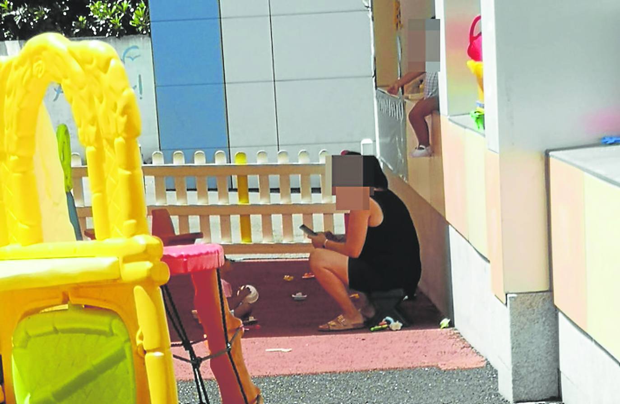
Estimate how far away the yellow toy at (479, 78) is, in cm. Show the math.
Edges: (477, 61), (477, 108)
True span ≈ 29.8 cm
Apparent span = 108 − 61 = 47 px
Focal length ≈ 1030 px
Depth = focal length × true span ÷ apparent span = 1030 × 29.8 ÷ 47 = 653.1 cm
